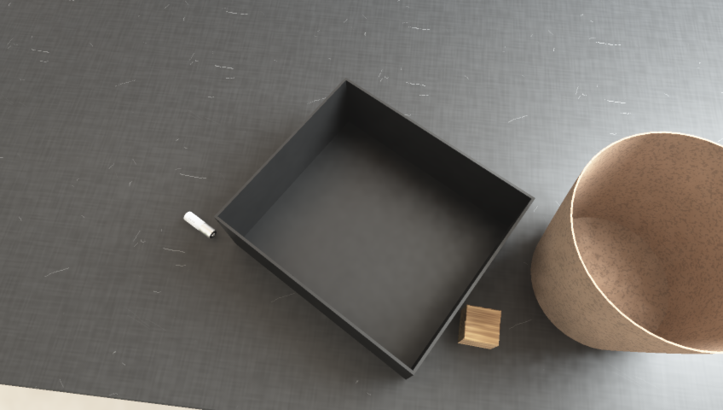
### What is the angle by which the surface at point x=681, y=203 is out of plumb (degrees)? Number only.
7

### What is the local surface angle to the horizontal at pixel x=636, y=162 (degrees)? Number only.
84

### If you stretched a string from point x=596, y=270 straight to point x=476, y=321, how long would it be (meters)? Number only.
0.200

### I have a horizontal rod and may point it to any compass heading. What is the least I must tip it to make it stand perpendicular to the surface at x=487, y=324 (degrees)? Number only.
90

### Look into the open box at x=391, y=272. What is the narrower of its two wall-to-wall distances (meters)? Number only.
0.252

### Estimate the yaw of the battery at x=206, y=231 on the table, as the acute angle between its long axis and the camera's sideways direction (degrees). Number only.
36

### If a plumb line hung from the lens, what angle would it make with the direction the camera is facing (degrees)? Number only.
22

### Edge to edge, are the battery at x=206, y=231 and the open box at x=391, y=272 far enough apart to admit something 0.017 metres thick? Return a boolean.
true

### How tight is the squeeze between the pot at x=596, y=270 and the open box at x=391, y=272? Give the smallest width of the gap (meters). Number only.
0.029

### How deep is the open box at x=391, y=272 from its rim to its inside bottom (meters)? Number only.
0.104

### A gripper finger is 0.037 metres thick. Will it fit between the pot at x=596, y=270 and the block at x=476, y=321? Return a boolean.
true

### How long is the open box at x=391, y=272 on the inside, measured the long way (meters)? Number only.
0.290

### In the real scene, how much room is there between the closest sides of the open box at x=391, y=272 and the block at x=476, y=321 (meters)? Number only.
0.007

